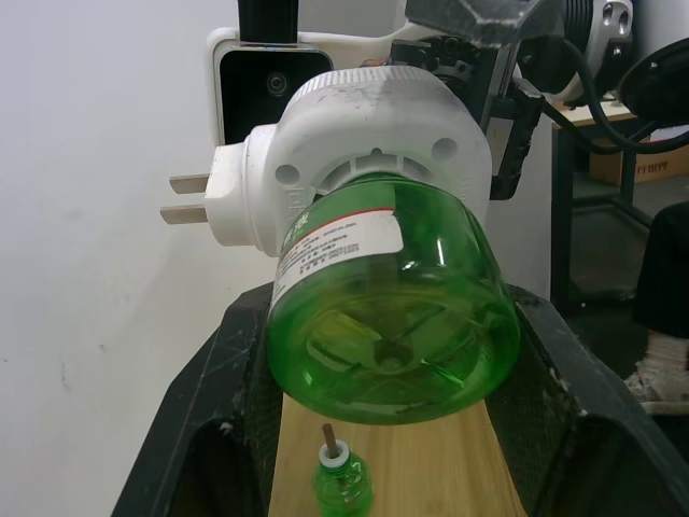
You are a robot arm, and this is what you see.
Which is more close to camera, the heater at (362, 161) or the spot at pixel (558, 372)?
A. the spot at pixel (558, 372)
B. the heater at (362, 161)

A

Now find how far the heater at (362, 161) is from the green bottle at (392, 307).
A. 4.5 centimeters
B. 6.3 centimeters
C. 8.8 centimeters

A

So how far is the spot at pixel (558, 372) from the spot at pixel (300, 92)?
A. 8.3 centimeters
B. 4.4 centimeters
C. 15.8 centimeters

A

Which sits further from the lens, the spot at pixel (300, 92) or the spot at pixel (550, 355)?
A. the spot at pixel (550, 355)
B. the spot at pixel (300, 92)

B

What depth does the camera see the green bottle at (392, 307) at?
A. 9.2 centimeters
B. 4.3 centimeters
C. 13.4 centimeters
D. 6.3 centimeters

D

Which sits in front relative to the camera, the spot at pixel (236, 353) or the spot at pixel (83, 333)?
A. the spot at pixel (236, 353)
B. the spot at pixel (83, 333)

A

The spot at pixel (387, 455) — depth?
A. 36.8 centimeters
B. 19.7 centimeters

A

